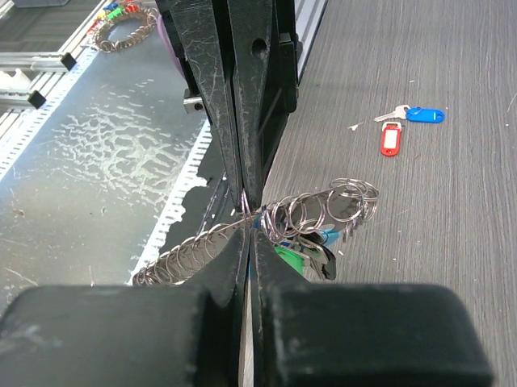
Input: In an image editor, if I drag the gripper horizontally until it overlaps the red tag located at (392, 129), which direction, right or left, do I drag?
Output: right
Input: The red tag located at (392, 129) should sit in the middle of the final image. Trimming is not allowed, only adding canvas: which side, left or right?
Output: right
